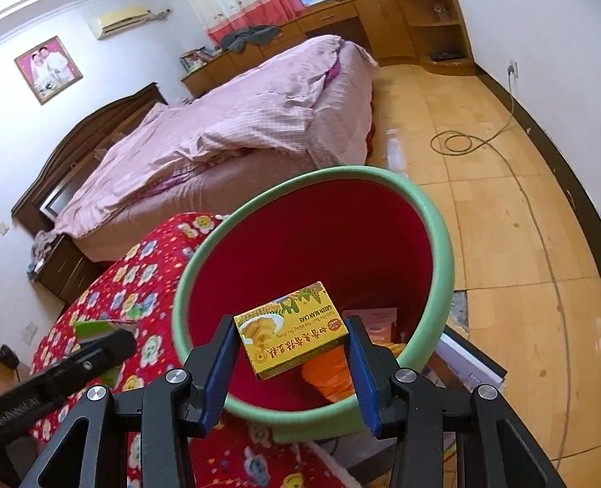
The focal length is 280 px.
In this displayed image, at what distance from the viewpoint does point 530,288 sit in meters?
0.594

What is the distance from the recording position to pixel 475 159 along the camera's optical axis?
102.0 centimetres

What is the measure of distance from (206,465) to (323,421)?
97mm

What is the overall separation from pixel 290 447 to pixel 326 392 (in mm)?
119

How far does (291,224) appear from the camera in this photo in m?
0.326

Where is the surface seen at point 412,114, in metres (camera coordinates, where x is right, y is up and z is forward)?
(0.677, 0.783, 1.476)

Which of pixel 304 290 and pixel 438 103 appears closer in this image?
pixel 304 290

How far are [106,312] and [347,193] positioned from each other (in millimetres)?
393

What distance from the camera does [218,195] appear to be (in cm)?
85.1

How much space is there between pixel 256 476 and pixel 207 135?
82.5 centimetres

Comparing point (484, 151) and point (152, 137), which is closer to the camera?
point (484, 151)

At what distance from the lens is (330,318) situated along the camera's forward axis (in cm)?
11.0

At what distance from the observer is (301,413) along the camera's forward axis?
152mm

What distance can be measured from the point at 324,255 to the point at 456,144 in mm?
1164

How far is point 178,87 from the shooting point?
2.887 m

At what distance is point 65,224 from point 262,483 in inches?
84.70

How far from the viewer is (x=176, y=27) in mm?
2599

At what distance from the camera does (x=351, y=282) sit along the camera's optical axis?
399mm

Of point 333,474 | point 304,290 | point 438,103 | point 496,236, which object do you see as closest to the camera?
point 304,290

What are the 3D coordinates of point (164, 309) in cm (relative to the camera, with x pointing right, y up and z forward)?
(-15.1, -7.3, 28.0)

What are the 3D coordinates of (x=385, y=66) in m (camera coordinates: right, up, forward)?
(0.855, 1.768, 2.293)

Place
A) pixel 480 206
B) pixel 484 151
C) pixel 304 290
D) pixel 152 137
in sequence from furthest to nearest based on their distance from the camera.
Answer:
1. pixel 152 137
2. pixel 484 151
3. pixel 480 206
4. pixel 304 290

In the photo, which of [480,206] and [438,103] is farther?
[438,103]
